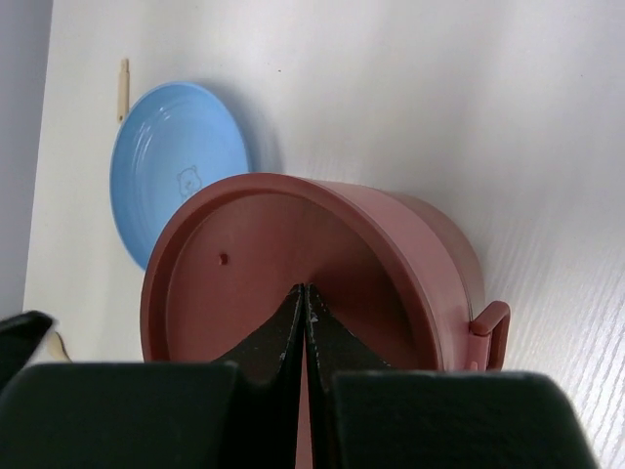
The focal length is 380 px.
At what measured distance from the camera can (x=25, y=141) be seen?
1.913 ft

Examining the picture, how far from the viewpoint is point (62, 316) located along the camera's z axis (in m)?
0.547

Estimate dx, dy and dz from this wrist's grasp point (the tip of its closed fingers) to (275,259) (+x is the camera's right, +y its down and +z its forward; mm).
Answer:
(-11, -11, 9)

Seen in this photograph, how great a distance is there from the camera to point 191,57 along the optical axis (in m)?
0.385

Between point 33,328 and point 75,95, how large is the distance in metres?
0.441

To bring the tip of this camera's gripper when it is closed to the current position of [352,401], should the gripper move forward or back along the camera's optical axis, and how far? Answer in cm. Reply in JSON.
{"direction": "back", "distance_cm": 11.6}

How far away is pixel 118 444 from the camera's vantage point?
1.19 inches

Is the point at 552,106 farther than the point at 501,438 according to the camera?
Yes

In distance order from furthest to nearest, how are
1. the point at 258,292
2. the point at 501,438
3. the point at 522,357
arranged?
the point at 522,357 → the point at 258,292 → the point at 501,438

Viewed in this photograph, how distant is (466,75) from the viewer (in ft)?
0.852

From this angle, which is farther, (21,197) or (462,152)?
(21,197)

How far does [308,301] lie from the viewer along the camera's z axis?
0.407 feet

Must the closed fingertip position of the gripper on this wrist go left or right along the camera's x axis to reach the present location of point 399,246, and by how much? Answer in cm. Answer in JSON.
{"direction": "right", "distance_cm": 3.1}

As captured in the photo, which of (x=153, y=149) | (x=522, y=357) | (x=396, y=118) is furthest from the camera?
(x=153, y=149)

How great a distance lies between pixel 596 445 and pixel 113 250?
0.499 meters

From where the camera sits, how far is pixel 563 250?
238mm

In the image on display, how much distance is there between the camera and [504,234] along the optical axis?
255mm

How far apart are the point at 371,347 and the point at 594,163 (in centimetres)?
19.3

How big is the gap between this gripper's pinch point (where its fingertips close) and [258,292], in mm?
24

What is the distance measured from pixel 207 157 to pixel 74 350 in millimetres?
370

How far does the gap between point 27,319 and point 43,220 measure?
484 millimetres

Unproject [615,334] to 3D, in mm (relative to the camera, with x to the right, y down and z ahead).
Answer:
(183, 58, 228)

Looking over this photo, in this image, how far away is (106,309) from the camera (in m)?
0.489

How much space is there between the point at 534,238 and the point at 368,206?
16.7 cm

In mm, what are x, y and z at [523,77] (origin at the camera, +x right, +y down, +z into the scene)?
(136, -103, 243)

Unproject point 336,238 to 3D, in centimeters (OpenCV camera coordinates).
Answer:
(0.9, 0.0, 14.0)
